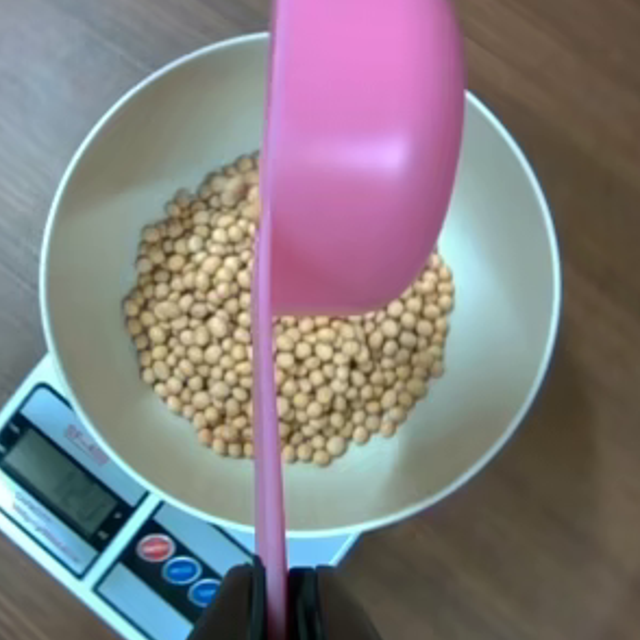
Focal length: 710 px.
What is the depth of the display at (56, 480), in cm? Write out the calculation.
Physical size ≈ 5.1 cm
Edges: (13, 444), (103, 520)
Size in pixels = √((103 − 13)² + (520 − 444)²) = 118 px
Depth = focal length × physical size ÷ size in pixels = 710 × 5.1 ÷ 118 = 30.7 cm
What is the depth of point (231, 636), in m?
0.071
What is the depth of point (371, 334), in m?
0.275
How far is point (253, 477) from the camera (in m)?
0.254
